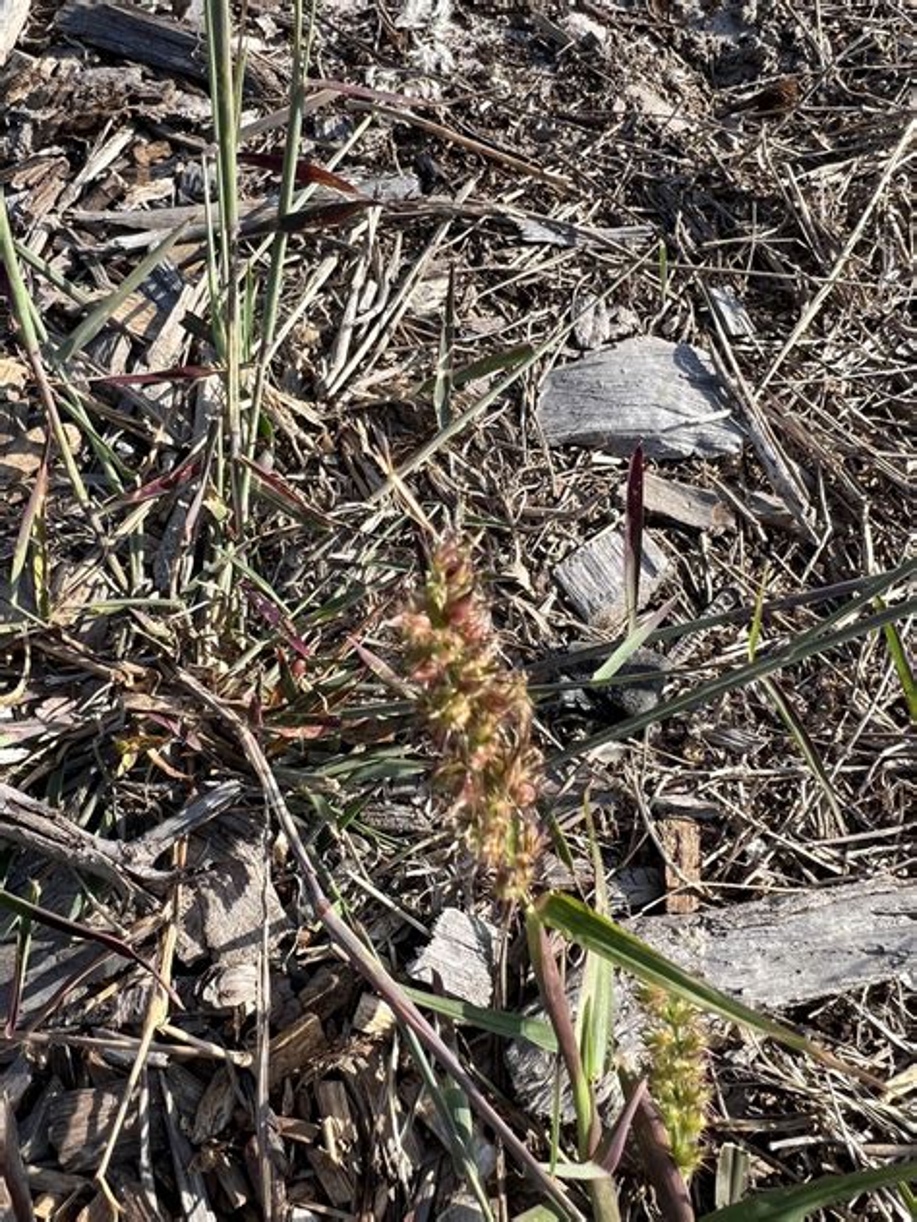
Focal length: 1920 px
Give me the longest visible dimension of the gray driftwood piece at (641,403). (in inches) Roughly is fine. It's about 2 inches long.
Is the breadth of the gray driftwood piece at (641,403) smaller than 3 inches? Yep.
